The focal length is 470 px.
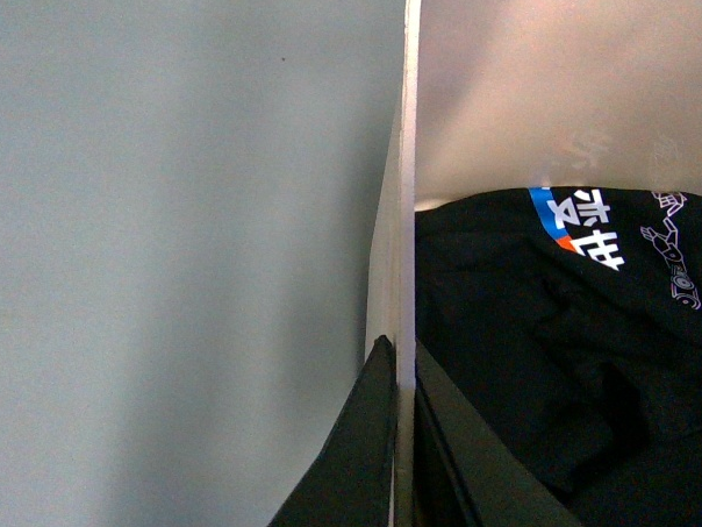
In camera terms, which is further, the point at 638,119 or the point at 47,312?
the point at 47,312

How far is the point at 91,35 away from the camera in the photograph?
1.215 feet

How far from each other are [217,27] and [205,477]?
0.33 metres

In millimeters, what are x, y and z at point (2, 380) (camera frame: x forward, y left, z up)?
(282, 215, -73)

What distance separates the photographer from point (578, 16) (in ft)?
0.57

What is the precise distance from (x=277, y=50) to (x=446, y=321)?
0.25 meters

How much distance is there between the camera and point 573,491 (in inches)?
9.27

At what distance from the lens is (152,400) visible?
28.0 cm

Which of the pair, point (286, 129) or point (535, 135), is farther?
point (286, 129)

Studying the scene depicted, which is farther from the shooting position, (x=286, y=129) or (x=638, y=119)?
(x=286, y=129)

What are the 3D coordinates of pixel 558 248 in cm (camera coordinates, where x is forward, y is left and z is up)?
(28.3, -12.6, 0.9)

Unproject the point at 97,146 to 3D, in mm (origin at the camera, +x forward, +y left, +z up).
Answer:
(340, 188, 87)

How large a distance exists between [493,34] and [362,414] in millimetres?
158

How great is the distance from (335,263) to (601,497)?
7.72 inches

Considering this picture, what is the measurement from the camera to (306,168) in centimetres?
33.1

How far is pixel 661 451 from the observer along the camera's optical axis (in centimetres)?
23.9

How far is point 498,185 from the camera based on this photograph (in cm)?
29.2

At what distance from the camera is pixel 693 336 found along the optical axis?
26.7cm

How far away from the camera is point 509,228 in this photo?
0.29 metres

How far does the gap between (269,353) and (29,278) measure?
0.17 m

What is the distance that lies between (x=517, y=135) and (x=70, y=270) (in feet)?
0.96
